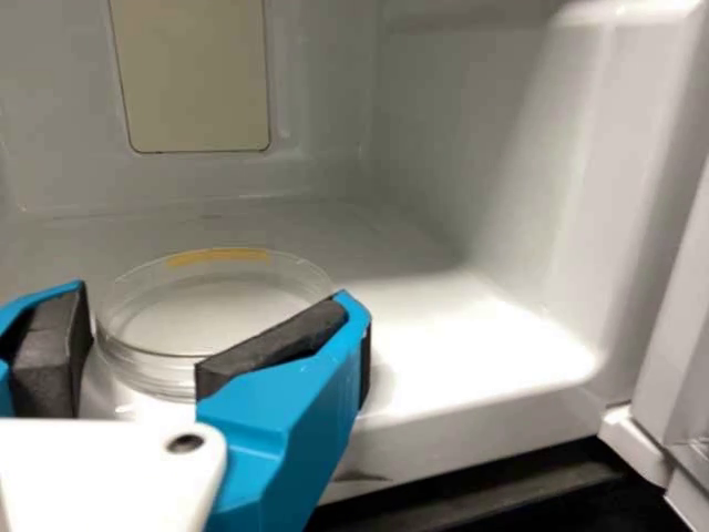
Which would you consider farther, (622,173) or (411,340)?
(411,340)

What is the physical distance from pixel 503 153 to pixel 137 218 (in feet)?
0.896

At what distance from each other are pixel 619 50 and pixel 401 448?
0.163 metres

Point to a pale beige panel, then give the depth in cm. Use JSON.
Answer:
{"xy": [195, 72], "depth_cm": 37.9}

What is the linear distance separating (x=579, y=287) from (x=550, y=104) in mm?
80

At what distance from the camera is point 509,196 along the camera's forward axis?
25.4 cm

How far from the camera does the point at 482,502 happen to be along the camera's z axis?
20.3 centimetres

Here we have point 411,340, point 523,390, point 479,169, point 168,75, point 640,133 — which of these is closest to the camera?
point 640,133

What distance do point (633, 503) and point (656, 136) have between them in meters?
0.160

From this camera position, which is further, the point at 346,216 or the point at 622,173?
the point at 346,216

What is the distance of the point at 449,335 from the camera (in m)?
0.234

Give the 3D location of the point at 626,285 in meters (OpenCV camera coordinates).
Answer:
(0.104, 0.009, 0.189)

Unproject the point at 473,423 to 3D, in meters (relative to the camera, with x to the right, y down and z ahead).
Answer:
(0.047, 0.062, 0.193)

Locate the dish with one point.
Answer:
(195, 284)

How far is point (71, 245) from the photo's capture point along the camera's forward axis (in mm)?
332

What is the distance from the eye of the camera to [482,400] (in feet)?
0.629

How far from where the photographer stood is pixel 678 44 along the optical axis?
0.513 feet

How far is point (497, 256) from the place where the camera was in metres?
0.269

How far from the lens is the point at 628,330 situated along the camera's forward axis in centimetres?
19.7
